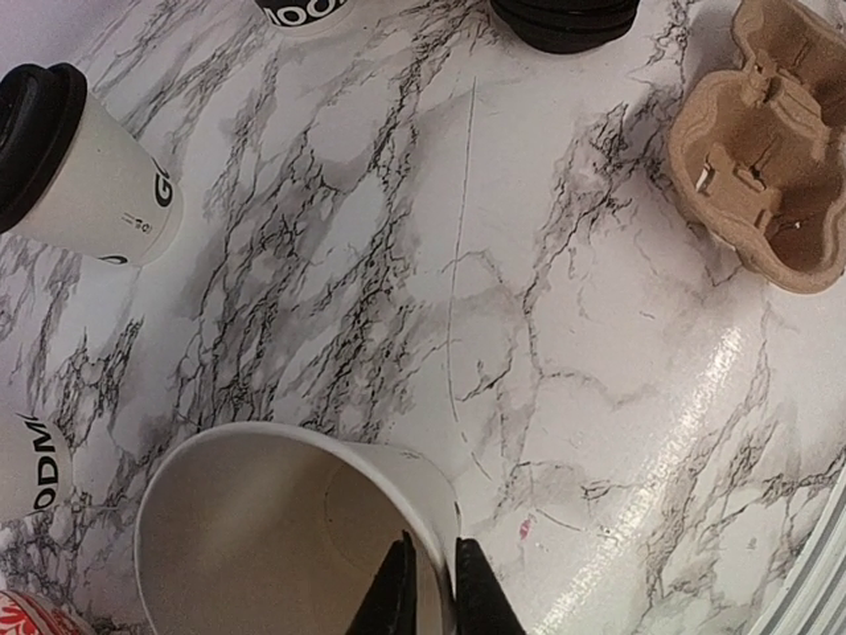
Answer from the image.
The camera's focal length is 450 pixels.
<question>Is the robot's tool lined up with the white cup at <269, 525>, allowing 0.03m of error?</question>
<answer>no</answer>
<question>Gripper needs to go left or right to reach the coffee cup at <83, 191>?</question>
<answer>left</answer>
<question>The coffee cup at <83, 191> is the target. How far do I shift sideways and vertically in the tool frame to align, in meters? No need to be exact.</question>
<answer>left by 0.16, up by 0.08</answer>
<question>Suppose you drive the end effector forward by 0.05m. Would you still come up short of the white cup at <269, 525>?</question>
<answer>no</answer>
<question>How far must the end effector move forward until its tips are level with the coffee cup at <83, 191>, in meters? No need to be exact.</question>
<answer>0.10</answer>
